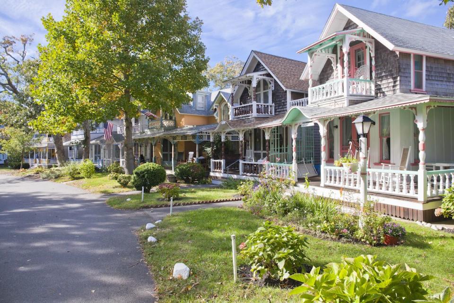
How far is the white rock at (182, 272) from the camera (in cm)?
510.2
